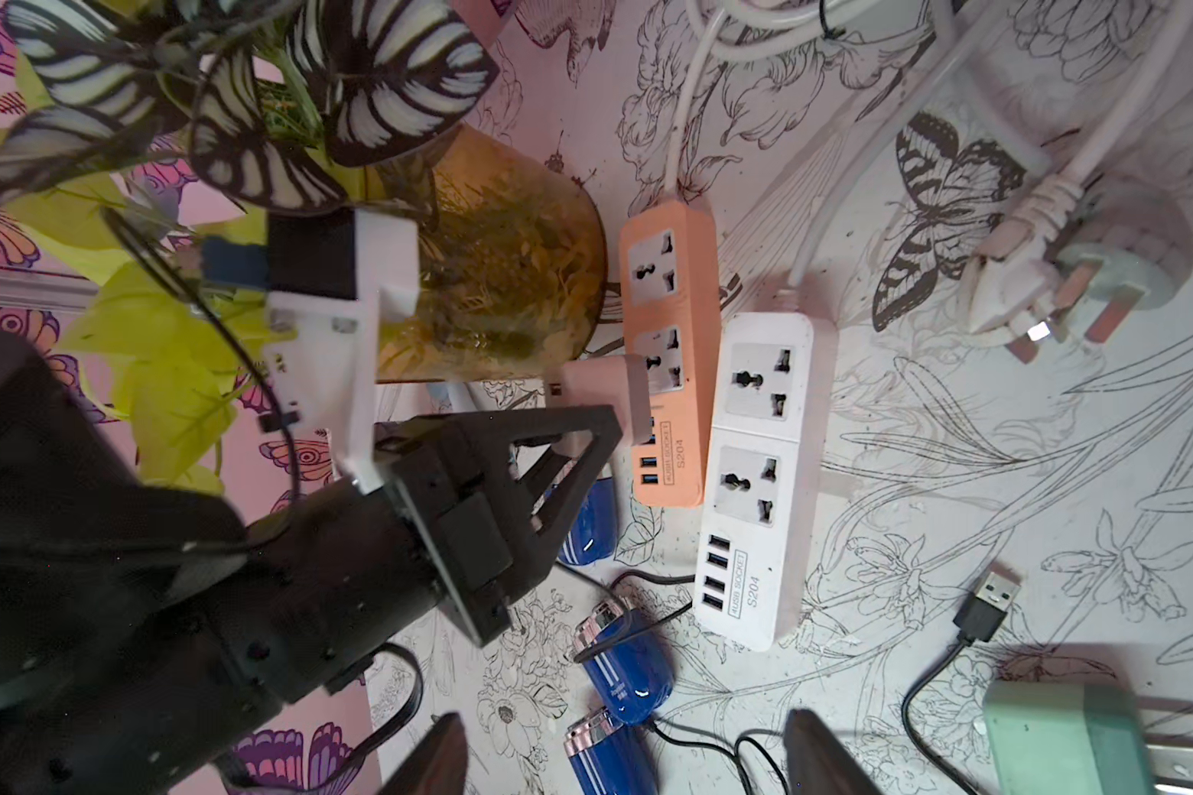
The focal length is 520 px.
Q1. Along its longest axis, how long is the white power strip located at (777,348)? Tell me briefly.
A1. About 0.158 metres, I think.

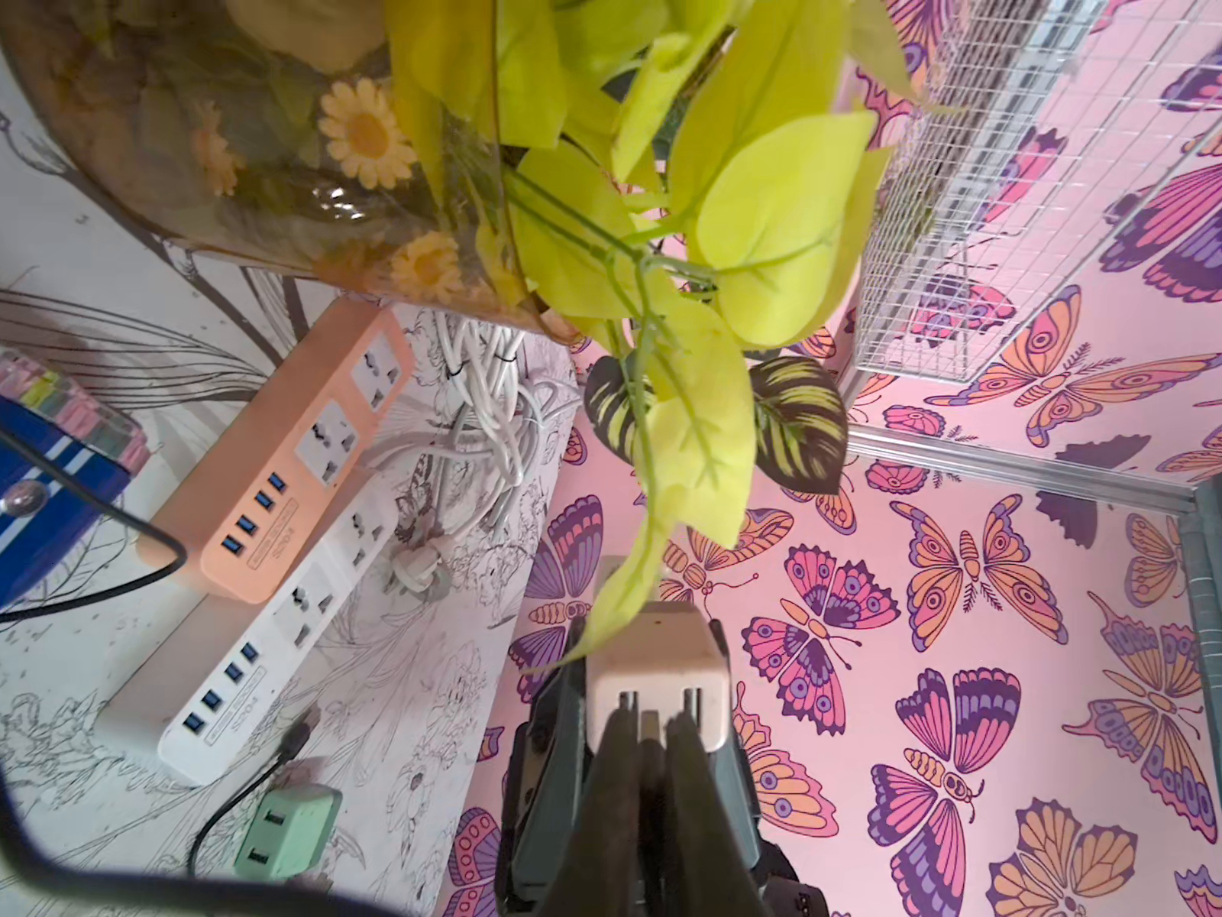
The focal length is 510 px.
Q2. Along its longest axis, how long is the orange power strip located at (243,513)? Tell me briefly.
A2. About 0.158 metres, I think.

